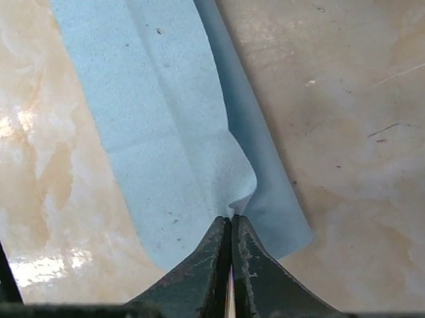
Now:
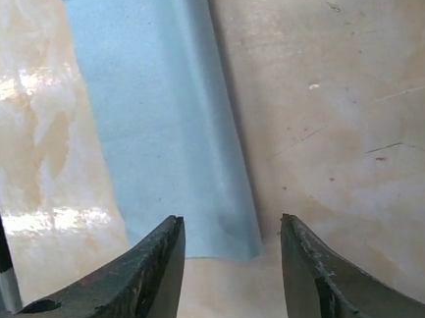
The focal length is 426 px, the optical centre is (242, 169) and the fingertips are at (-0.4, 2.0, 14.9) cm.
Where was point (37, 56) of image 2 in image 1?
[31, 91]
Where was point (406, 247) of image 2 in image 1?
[416, 219]
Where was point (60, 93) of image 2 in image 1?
[58, 124]
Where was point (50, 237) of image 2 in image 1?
[62, 269]
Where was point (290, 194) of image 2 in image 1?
[300, 188]
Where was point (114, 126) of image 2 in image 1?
[123, 144]
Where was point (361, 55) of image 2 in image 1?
[350, 48]
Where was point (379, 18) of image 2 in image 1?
[361, 13]
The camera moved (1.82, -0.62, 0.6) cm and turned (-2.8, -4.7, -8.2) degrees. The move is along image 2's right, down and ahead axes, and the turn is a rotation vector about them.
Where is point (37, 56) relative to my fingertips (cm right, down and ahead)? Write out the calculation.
In image 1: (31, 91)
Lens distortion: small
With the camera's turn undone = (31, 91) rotated by (2.8, 4.7, 8.2) degrees = (85, 46)
Shift in x = 85 - 37 = 48 px
Pixels from centre = 85 - 242 = -157 px
Depth = (focal length · move right - pixels from centre · move ahead) / shift = (426 · 1.82 - (-157) · 0.6) / 48 = (775.32 - (-94.2)) / 48 = 869.52 / 48 = 18.1 cm
Right of the camera = (x - centre x) · depth / focal length = (37 - 242) · 18.1 / 426 = -8.7 cm
Down from the camera = (y - centre y) · depth / focal length = (56 - 169) · 18.1 / 426 = -4.8 cm
Offset = (right, down, depth) - fingertips = (-8.7, -4.8, 18.1) - (-0.4, 2.0, 14.9) = (-8.3, -6.8, 3.2) cm
If I closed now, would that point be between the fingertips? no
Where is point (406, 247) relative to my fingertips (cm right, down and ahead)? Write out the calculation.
In image 1: (416, 219)
Lens distortion: small
With the camera's turn undone = (416, 219) rotated by (2.8, 4.7, 8.2) degrees = (449, 227)
Shift in x = 449 - 406 = 43 px
Pixels from centre = 449 - 242 = 207 px
Depth = (focal length · move right - pixels from centre · move ahead) / shift = (426 · 1.82 - 207 · 0.6) / 43 = (775.32 - 124.2) / 43 = 651.12 / 43 = 15.1 cm
Right of the camera = (x - centre x) · depth / focal length = (406 - 242) · 15.1 / 426 = 5.8 cm
Down from the camera = (y - centre y) · depth / focal length = (247 - 169) · 15.1 / 426 = 2.8 cm
Offset = (right, down, depth) - fingertips = (5.8, 2.8, 15.1) - (-0.4, 2.0, 14.9) = (6.2, 0.8, 0.2) cm
If I closed now, would that point be between the fingertips? no
